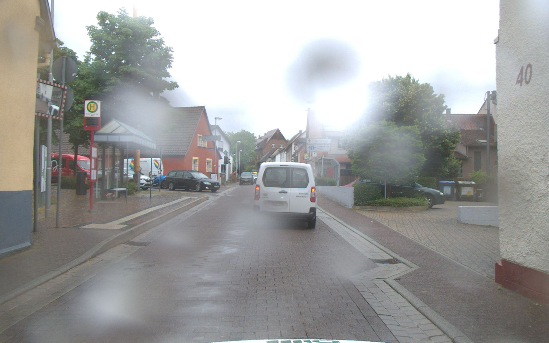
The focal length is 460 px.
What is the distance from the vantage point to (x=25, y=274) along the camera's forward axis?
6.77 metres

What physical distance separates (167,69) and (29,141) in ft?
57.7

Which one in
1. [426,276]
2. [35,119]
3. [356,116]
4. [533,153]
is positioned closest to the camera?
[533,153]

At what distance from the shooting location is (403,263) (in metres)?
8.13

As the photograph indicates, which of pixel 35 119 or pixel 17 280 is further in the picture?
pixel 35 119

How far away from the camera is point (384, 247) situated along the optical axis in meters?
9.81

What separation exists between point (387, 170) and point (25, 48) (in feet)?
48.1

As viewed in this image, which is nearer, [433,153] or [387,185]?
[387,185]

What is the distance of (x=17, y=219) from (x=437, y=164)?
3227 centimetres

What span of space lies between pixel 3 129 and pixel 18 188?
105cm

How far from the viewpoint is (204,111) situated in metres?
49.2

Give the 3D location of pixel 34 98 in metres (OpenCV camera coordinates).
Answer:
(-4.42, -1.21, 8.33)

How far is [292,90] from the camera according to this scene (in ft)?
106

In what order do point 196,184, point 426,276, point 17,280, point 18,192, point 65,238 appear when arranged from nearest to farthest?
1. point 17,280
2. point 426,276
3. point 18,192
4. point 65,238
5. point 196,184

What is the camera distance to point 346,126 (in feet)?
127

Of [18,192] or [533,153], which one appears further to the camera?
[18,192]

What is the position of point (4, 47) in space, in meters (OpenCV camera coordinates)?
(-4.31, -1.81, 7.24)

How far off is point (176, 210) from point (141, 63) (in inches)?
476

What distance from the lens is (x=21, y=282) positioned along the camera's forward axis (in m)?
6.26

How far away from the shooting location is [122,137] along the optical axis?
18364 mm

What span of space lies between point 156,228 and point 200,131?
3650cm

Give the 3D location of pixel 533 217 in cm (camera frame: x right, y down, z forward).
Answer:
(309, 57, 560)

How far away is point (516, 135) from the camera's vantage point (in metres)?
5.98
